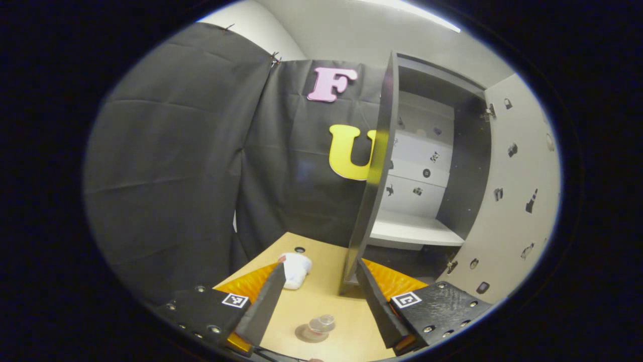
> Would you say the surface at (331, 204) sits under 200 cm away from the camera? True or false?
true
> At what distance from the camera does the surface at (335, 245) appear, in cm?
It's about 93.3 cm away.
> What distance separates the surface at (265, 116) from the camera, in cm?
Approximately 91.1 cm.
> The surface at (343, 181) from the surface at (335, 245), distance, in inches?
About 17.9 in apart.
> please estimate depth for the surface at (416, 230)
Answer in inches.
Close to 17.7 in.
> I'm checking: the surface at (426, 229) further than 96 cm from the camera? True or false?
false
